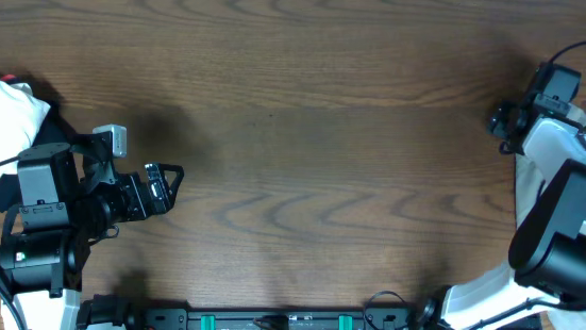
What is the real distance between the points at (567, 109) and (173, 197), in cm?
57.9
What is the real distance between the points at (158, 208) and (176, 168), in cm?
6.8
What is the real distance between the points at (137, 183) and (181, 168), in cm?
8.8
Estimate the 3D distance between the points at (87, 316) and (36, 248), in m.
0.243
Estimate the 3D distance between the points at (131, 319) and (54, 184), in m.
0.279
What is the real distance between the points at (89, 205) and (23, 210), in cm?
8.0
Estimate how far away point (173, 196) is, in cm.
65.7
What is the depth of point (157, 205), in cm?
63.7
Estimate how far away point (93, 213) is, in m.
0.586
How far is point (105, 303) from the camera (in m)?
0.705
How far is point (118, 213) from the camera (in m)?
0.622
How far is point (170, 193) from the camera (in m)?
0.663
